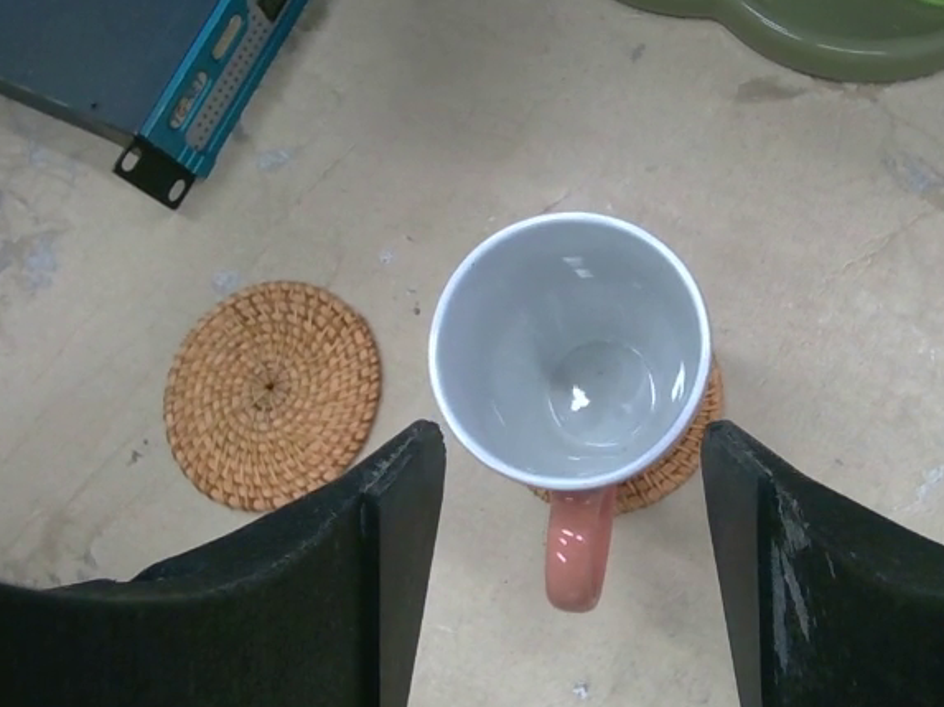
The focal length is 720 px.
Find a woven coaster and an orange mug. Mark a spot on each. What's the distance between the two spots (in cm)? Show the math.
Woven coaster: pixel (272, 391), depth ≈ 33.0 cm
Orange mug: pixel (569, 353), depth ≈ 29.6 cm
Difference in the image plane ≈ 13.9 cm
Depth difference = 33.0 − 29.6 = 3.4 cm
Total distance = √(difference in the image plane² + depth difference²) = √(13.9² + 3.4²) = 14.3 cm
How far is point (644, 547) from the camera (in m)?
0.294
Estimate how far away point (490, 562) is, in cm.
30.2
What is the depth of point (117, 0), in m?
0.348
